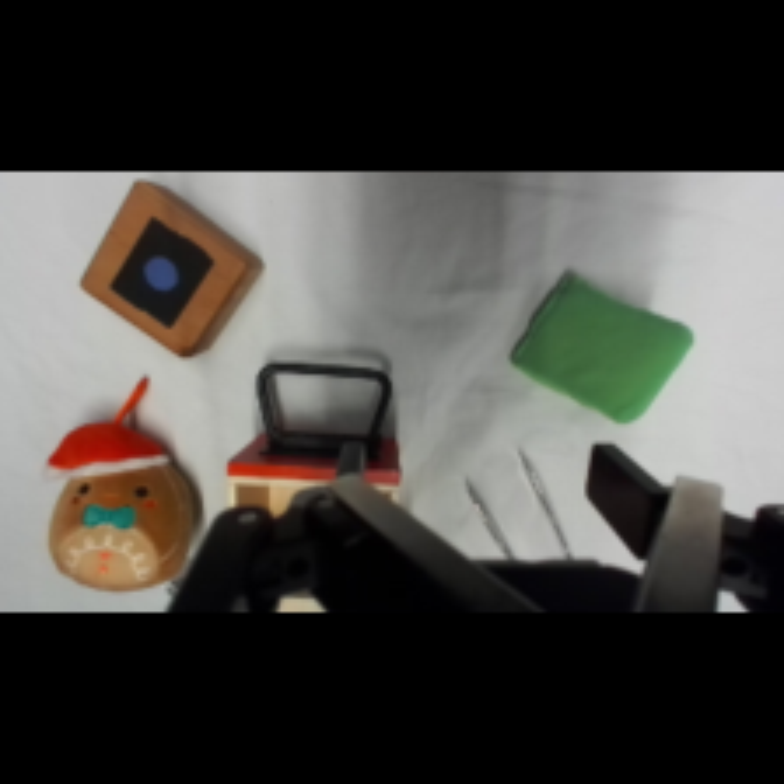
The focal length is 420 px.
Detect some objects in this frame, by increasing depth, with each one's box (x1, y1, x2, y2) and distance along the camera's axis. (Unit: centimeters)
1. wooden block: [228, 434, 402, 518], 29.4 cm
2. wooden block: [80, 182, 262, 357], 30.4 cm
3. green pouch: [511, 273, 693, 424], 31.3 cm
4. gingerbread plush toy: [49, 378, 196, 592], 32.5 cm
5. metal tweezers: [518, 448, 574, 560], 39.0 cm
6. metal tweezers: [466, 480, 514, 560], 40.3 cm

